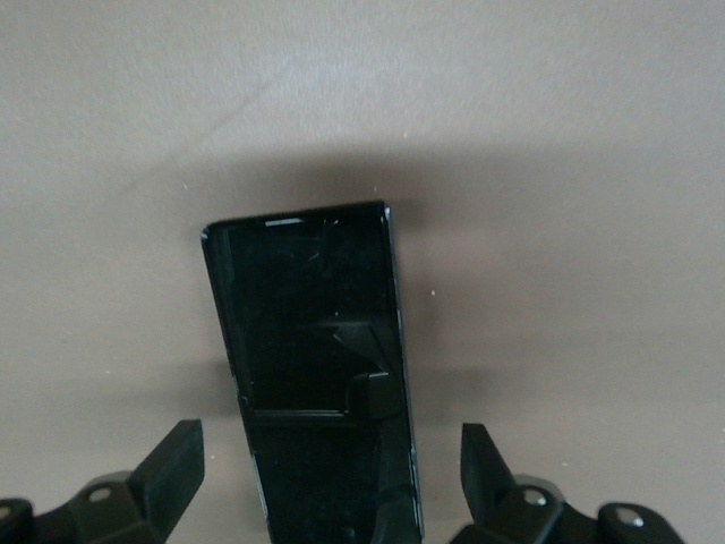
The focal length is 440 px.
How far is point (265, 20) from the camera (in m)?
0.15
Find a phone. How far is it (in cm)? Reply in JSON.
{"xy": [306, 282], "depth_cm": 16.0}
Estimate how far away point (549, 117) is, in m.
0.15
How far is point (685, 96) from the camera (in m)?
0.15
